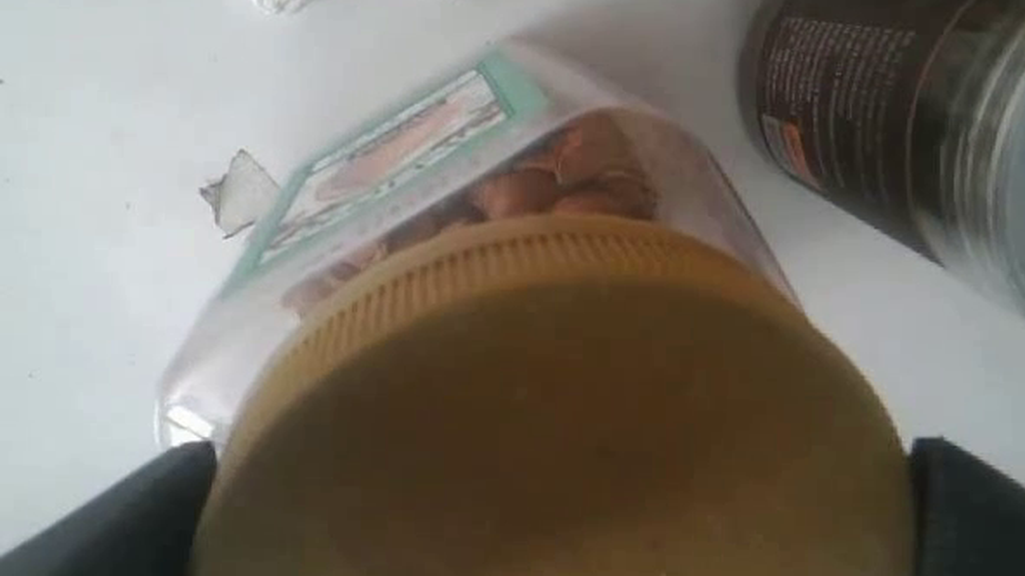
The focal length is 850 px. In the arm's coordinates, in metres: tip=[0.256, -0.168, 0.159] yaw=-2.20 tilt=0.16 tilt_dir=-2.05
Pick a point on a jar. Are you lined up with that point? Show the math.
Jar: at (540, 471)
Spot straight below the gripper: (564, 501)
Error right in the picture ≈ -0.007 m
Error up in the picture ≈ 0.022 m
Picture right, in the arm's axes = (cos(yaw), sin(yaw)) = (cos(-2.20), sin(-2.20)) = (-0.589, -0.808)
Picture up, in the arm's axes = (-sin(yaw), cos(yaw)) = (0.808, -0.589)
Move = error right · picture right + error up · picture up = -0.007 · (-0.589, -0.808) + 0.022 · (0.808, -0.589) = (0.022, -0.007) m
Target = tip + move = (0.256, -0.168) + (0.022, -0.007) = (0.278, -0.175) m
Distance to move = √(0.022² + (-0.007)²) = 0.023 m
Lined up (within 0.02 m)? 0.023 ≥ 0.02, so no
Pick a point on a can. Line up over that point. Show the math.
Can: at (937, 89)
Spot straight below the gripper: (564, 501)
Error right in the picture ≈ 0.077 m
Error up in the picture ≈ 0.050 m
Picture right, in the arm's axes = (cos(yaw), sin(yaw)) = (cos(-2.20), sin(-2.20)) = (-0.589, -0.808)
Picture up, in the arm's axes = (-sin(yaw), cos(yaw)) = (0.808, -0.589)
Move = error right · picture right + error up · picture up = 0.077 · (-0.589, -0.808) + 0.050 · (0.808, -0.589) = (-0.005, -0.092) m
Target = tip + move = (0.256, -0.168) + (-0.005, -0.092) = (0.251, -0.260) m
Distance to move = √((-0.005)² + (-0.092)²) = 0.092 m
Lined up before moving (within 0.02 m)? 0.092 ≥ 0.02, so no
